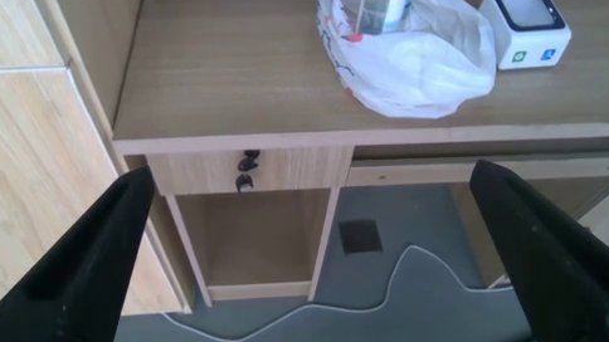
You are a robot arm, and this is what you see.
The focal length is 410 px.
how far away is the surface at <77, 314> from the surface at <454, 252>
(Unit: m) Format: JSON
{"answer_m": 1.202}
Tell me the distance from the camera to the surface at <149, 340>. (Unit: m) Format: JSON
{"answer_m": 0.968}
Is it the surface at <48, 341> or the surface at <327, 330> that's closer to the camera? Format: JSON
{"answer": "surface at <48, 341>"}
